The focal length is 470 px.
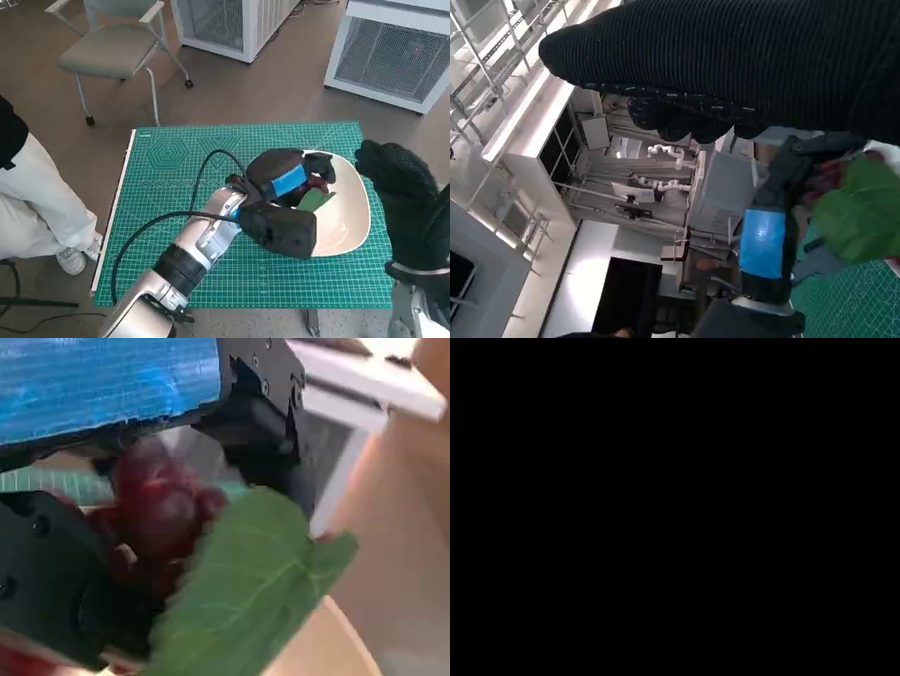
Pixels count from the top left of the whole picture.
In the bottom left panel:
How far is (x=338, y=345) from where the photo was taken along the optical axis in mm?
1276

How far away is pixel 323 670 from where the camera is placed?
28.0 centimetres

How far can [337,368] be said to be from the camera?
1149 millimetres

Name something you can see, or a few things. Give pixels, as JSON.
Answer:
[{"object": "green leaf", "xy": [241, 607]}]

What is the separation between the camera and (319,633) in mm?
288

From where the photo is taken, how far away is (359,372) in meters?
1.150

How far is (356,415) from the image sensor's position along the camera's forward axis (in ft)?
3.938

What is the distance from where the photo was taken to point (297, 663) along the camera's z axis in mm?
291
